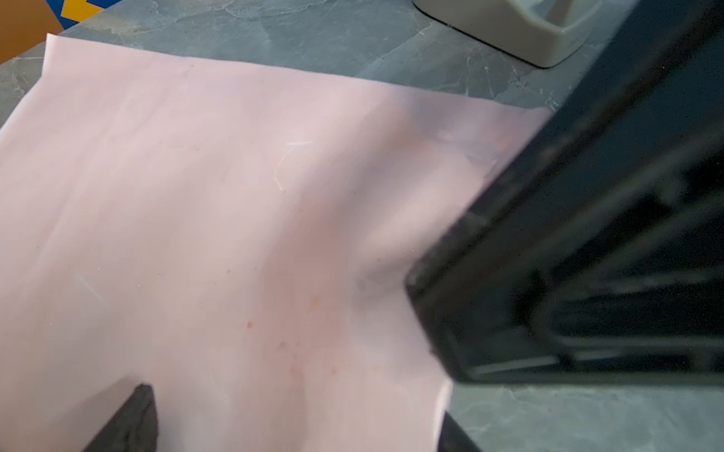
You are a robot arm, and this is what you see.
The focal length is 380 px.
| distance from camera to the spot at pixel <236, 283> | 11 centimetres |
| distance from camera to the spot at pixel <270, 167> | 13 centimetres |
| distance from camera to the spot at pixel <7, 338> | 10 centimetres |
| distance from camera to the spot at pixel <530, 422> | 18 centimetres |
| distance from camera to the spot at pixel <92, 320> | 10 centimetres |
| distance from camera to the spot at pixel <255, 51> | 28 centimetres |
